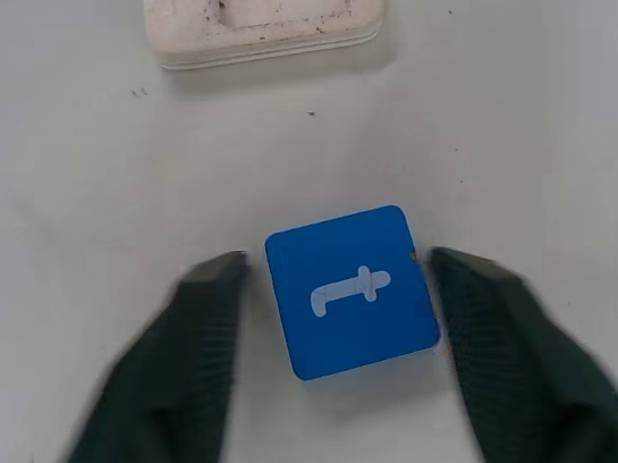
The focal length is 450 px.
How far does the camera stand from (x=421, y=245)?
4.64 inches

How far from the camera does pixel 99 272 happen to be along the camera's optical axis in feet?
0.392

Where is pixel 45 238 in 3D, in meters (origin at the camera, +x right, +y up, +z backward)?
(-0.072, -0.002, -0.123)

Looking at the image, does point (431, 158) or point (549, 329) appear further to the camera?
point (431, 158)

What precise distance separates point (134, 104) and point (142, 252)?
0.043 m

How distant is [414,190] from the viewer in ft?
0.399

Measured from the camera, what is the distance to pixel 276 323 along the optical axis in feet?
0.373

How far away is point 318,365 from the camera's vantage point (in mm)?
97

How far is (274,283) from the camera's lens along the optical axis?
0.102m

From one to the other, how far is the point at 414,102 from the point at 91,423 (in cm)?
11.0

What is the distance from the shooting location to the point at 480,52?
13.2 cm

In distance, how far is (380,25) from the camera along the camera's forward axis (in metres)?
0.124

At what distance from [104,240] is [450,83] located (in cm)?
10.7

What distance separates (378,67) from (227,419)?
10.2cm

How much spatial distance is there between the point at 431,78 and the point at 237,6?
5.9 cm

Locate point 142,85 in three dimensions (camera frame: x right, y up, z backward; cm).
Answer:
(-4.8, 4.2, -12.8)

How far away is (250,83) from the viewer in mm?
128

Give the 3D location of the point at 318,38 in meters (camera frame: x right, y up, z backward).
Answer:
(0.003, 0.053, -0.121)

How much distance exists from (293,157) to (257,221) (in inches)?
0.83
